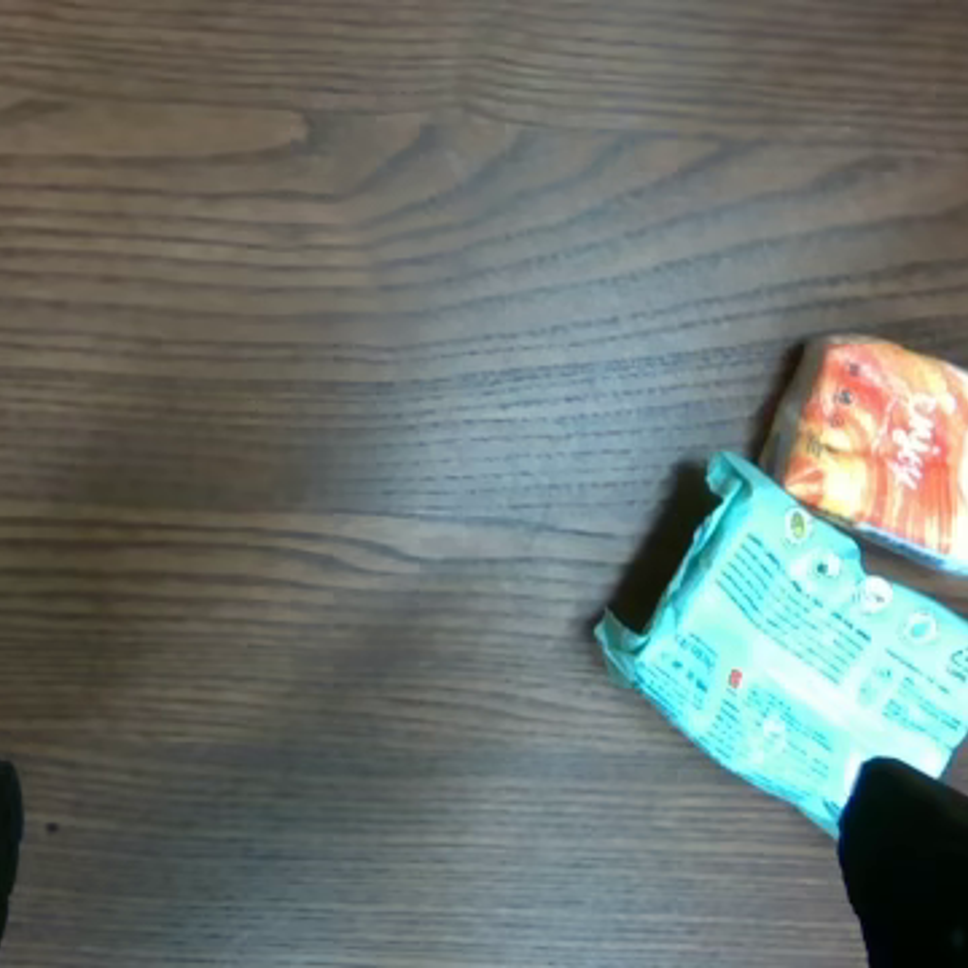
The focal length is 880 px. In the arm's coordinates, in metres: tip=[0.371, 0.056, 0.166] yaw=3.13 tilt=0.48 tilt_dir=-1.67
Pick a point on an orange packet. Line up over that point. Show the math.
Orange packet: at (923, 455)
Going straight down, the gripper lands at: (392, 608)
Error right in the picture ≈ 0.151 m
Error up in the picture ≈ 0.048 m
Picture right, in the arm's axes = (cos(yaw), sin(yaw)) = (cos(3.13), sin(3.13)) = (-1.000, 0.012)
Picture up, in the arm's axes = (-sin(yaw), cos(yaw)) = (-0.012, -1.000)
Move = error right × picture right + error up × picture up = 0.151 × (-1.000, 0.012) + 0.048 × (-0.012, -1.000) = (-0.152, -0.046) m
Target = tip + move = (0.371, 0.056) + (-0.152, -0.046) = (0.219, 0.010) m
Distance to move = √((-0.152)² + (-0.046)²) = 0.159 m
Lined up already (within 0.02 m)? 0.159 ≥ 0.02, so no
